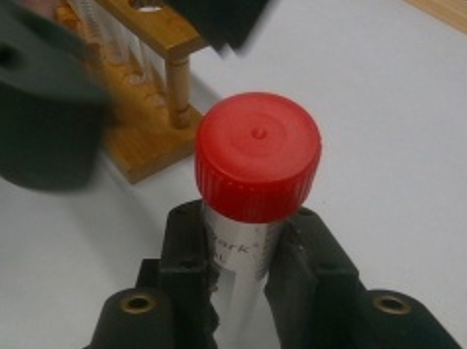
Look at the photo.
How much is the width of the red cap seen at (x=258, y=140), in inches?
0.7 inches
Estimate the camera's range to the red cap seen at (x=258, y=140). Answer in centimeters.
6.2 centimeters
